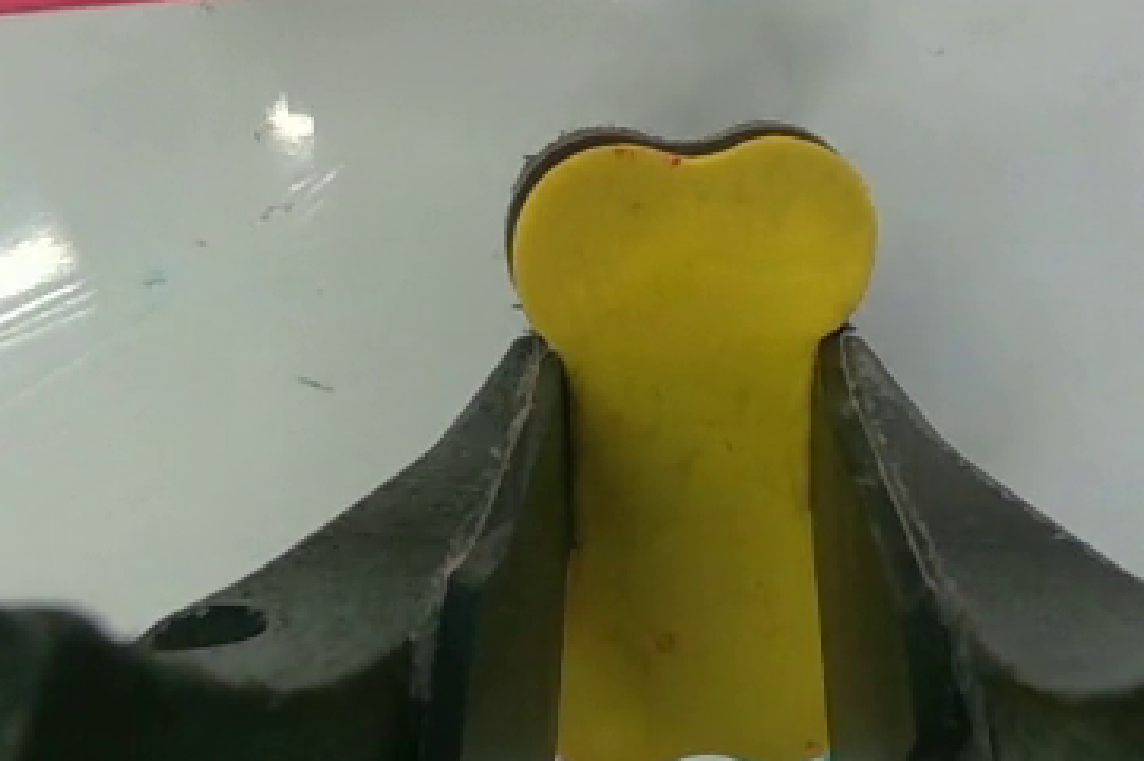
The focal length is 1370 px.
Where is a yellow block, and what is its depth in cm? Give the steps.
Location: (695, 252)
Edge pixels: (690, 148), (703, 754)
Size in the image = sqrt((703 - 690)**2 + (754 - 148)**2) = 606 px
Real size ~ 6.1 cm
Distance from the camera = focal length * real size / size in the image = 1370 * 6.1 / 606 = 13.8 cm
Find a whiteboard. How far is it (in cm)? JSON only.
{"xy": [61, 309], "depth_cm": 18.3}
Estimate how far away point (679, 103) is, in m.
0.191
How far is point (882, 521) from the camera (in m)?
0.094
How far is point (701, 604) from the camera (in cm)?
13.8
